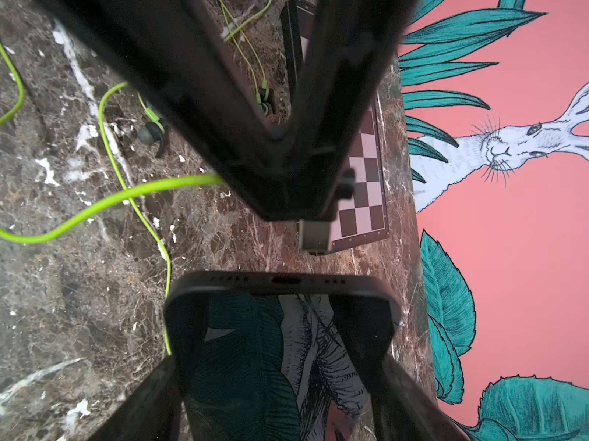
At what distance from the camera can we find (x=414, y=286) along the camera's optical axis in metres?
0.480

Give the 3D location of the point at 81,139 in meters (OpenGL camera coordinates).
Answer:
(-0.159, 0.057, -0.173)

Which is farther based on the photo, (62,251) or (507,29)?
(507,29)

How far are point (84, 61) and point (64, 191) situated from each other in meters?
0.094

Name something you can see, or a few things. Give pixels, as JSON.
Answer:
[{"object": "phone", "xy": [279, 305]}]

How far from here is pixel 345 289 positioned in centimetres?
6.8

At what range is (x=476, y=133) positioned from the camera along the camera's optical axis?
0.457m

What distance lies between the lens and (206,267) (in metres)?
0.228

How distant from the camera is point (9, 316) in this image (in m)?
0.142

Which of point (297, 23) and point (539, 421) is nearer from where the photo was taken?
point (297, 23)

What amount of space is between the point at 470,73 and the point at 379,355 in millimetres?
533

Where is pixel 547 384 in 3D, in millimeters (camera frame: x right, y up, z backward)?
(405, -248, -429)

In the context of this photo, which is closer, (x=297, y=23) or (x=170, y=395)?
(x=170, y=395)

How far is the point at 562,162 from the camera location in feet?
1.288

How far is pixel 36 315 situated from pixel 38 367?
1.28 inches

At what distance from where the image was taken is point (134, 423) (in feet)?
0.194

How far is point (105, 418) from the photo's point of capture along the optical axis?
0.170m
